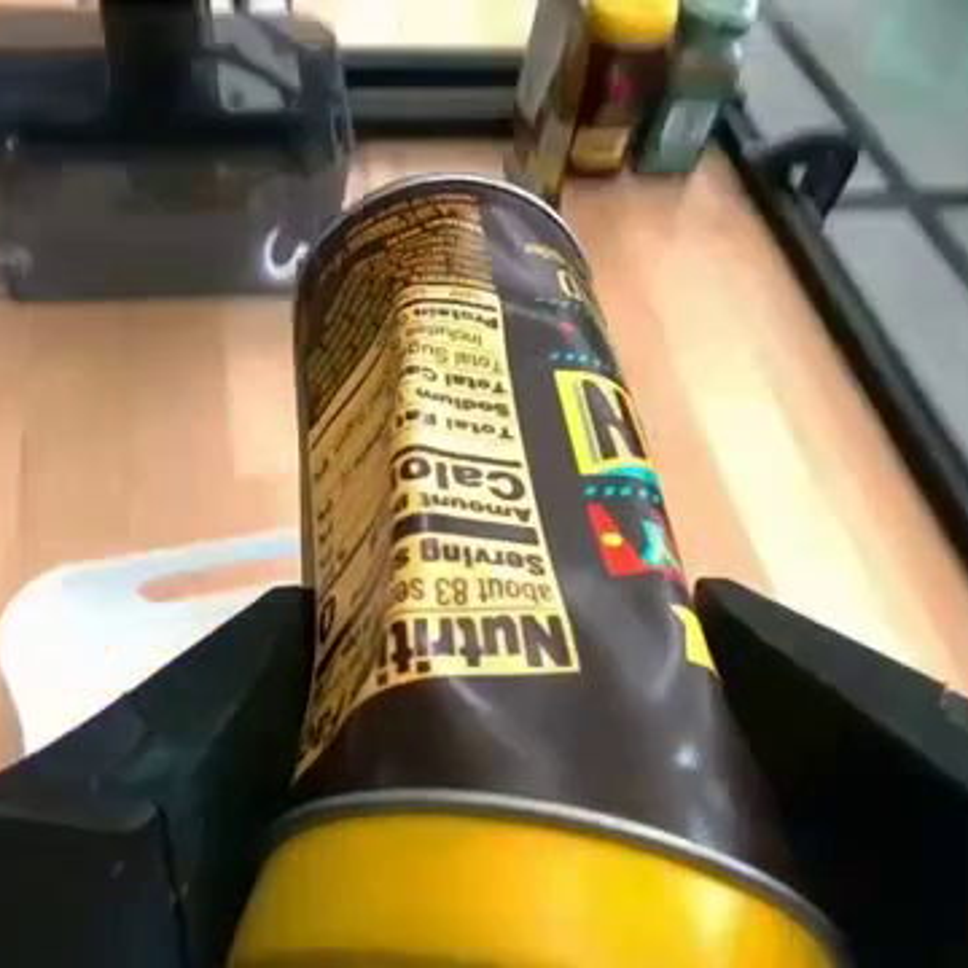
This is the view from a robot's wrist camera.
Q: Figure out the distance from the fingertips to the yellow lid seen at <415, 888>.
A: Close to 5 centimeters.
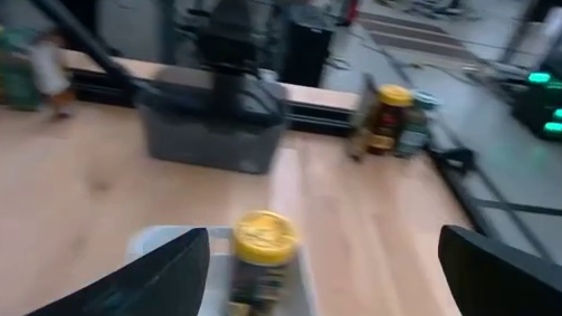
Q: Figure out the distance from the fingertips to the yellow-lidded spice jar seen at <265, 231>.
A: Close to 17 centimeters.
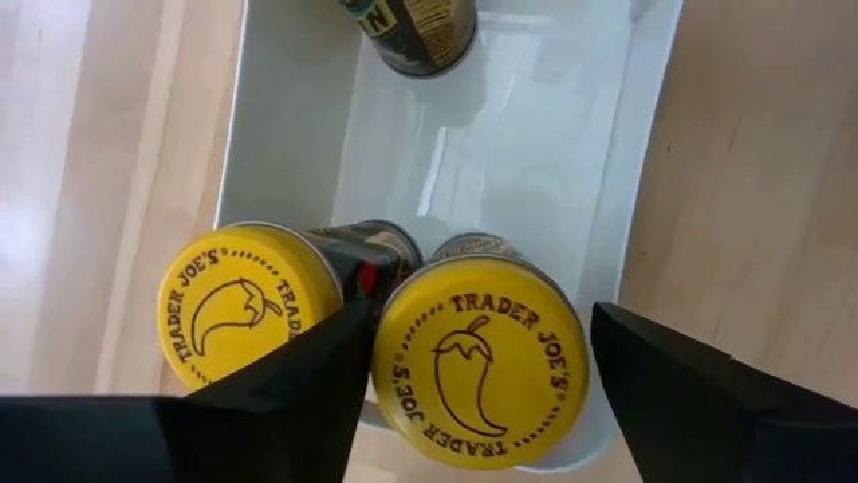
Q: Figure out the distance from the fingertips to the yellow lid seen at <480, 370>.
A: Close to 2 centimeters.
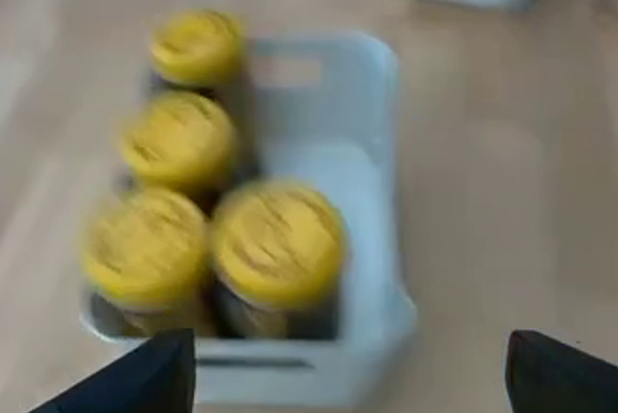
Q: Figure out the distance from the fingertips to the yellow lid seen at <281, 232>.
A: Close to 12 centimeters.
